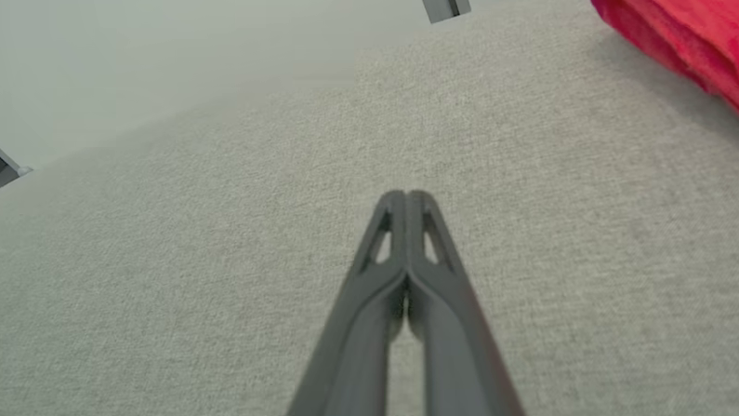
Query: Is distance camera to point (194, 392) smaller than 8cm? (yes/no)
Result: no
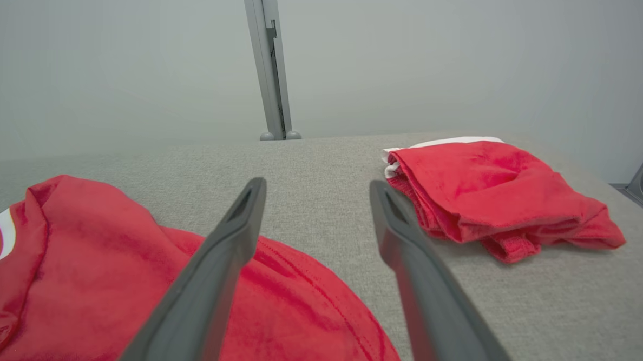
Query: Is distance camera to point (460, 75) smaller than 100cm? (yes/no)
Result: yes
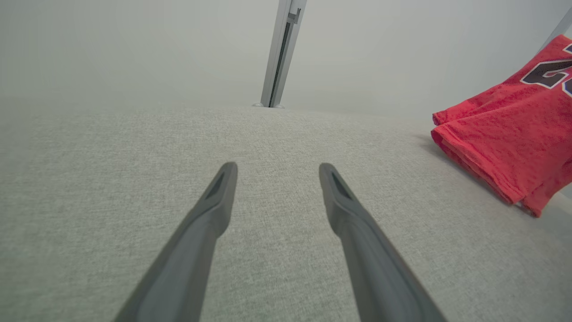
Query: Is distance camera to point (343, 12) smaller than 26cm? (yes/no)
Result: no
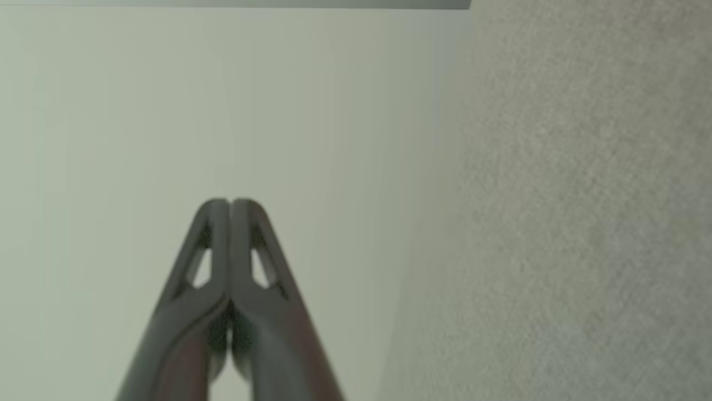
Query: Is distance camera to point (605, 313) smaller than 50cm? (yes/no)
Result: yes
